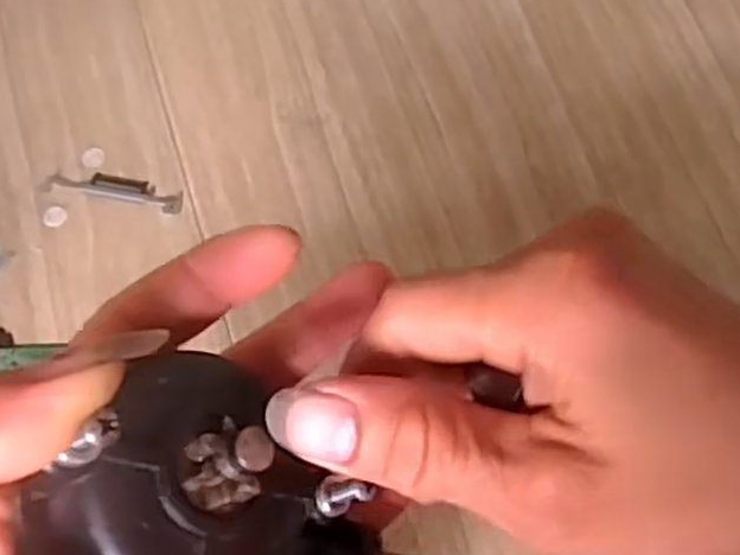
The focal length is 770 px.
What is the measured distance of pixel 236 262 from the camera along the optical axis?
211mm

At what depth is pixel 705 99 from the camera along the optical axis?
72.9 cm

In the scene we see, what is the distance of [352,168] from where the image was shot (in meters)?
0.779

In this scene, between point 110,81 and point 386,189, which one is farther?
point 110,81

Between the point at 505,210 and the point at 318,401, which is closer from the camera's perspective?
the point at 318,401

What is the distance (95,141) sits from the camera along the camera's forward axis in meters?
0.840

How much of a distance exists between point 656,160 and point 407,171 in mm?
249

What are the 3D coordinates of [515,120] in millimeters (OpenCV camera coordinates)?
(147, -160, 764)

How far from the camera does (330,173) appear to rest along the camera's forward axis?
782 mm

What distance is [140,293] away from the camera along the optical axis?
20.8cm

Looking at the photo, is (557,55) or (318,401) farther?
(557,55)

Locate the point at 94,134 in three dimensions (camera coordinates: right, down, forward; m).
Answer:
(-0.269, -0.146, 0.843)

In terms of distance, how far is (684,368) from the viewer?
15.7 cm

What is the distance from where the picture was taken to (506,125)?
2.508ft

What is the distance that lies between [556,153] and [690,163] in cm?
13.4

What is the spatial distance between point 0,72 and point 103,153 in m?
0.147

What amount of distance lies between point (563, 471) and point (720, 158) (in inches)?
25.37

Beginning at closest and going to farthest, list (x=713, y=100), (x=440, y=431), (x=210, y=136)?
1. (x=440, y=431)
2. (x=713, y=100)
3. (x=210, y=136)

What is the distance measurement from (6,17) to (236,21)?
0.244 metres

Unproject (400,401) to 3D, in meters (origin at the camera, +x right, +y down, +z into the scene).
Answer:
(0.007, 0.027, 0.174)

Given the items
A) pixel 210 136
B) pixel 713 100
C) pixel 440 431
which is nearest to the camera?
pixel 440 431

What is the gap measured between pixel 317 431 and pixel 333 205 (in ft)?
1.992

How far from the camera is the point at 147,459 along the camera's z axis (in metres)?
0.176
